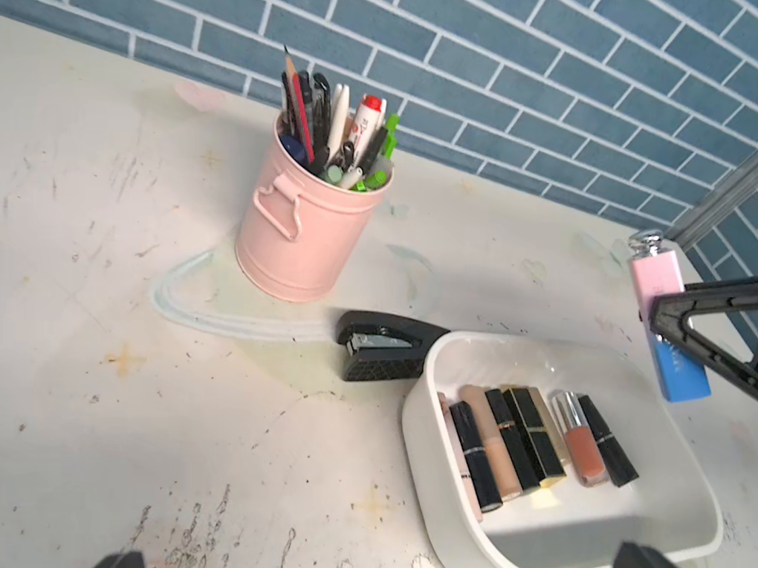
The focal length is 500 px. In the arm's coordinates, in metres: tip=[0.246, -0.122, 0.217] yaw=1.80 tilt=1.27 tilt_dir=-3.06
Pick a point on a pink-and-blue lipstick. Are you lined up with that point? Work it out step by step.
Pink-and-blue lipstick: pixel (657, 285)
Where the gripper would land if lowered straight down: below the picture
Gap right in the picture ≈ 0.150 m
Gap up in the picture ≈ 0.132 m
Picture right, in the arm's axes = (cos(yaw), sin(yaw)) = (cos(1.80), sin(1.80)) = (-0.227, 0.974)
Picture up, in the arm's axes = (-sin(yaw), cos(yaw)) = (-0.974, -0.227)
Move = gap right * picture right + gap up * picture up = 0.150 * (-0.227, 0.974) + 0.132 * (-0.974, -0.227) = (-0.163, 0.116) m
New position = tip + move = (0.246, -0.122) + (-0.163, 0.116) = (0.083, -0.006) m
Distance to move = sqrt((-0.163)^2 + 0.116^2) = 0.200 m
Lined up (within 0.02 m)? 0.200 >= 0.02, so no
